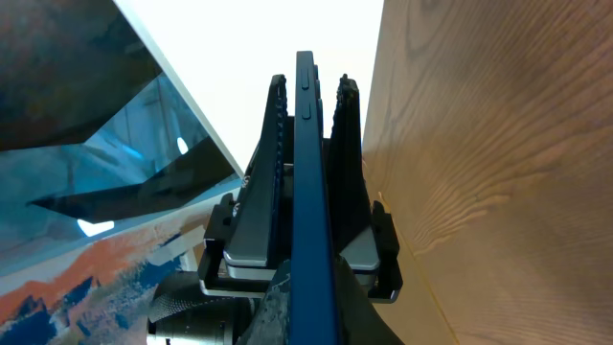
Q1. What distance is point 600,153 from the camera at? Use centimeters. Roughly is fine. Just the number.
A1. 26

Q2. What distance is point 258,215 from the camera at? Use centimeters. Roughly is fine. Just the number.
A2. 12

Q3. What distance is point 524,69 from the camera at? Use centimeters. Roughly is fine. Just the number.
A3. 30

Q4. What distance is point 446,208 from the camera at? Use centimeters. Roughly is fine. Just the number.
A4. 55

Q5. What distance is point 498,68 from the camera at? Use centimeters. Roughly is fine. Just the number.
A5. 33

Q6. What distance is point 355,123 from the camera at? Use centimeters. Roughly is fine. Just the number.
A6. 12

